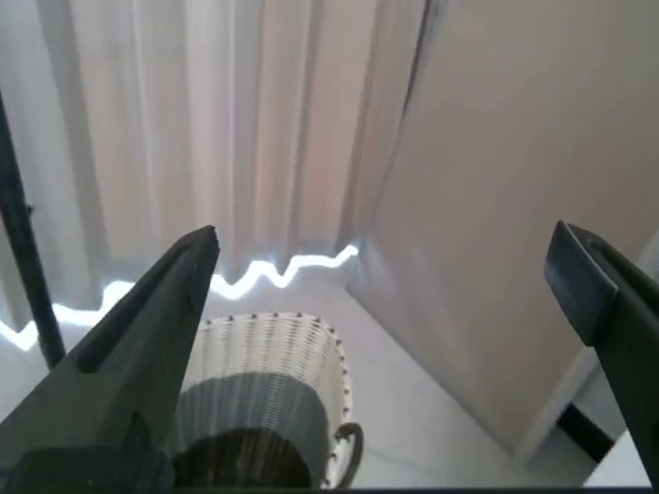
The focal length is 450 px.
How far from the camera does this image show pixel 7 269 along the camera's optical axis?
1195mm

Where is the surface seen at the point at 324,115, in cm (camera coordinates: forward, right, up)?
(136.5, -1.3, 40.4)

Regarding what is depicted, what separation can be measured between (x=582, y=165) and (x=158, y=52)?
3.203 ft

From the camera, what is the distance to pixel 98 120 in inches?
43.44

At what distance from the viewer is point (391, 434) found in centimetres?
105.9

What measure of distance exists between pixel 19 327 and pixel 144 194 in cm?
49.4

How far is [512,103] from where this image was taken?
3.064ft

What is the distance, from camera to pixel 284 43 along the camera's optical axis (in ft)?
3.879

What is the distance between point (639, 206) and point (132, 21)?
3.655ft

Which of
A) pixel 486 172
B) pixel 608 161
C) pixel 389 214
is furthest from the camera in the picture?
pixel 389 214

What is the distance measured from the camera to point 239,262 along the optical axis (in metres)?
1.573

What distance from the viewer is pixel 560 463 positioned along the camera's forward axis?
0.984 m

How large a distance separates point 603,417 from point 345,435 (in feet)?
2.236

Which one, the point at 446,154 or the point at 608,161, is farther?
the point at 446,154

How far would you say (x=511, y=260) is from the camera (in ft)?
3.210

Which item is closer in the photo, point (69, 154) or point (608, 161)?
point (608, 161)

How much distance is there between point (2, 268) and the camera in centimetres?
119.6

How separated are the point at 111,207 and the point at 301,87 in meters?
0.633

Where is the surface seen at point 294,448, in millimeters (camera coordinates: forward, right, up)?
(839, -65, -381)

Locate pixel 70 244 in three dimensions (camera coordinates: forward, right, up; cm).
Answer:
(126.8, -72.5, 0.6)

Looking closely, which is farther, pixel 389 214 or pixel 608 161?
pixel 389 214

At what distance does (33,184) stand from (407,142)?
37.97 inches

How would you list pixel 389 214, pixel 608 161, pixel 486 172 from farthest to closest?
pixel 389 214, pixel 486 172, pixel 608 161
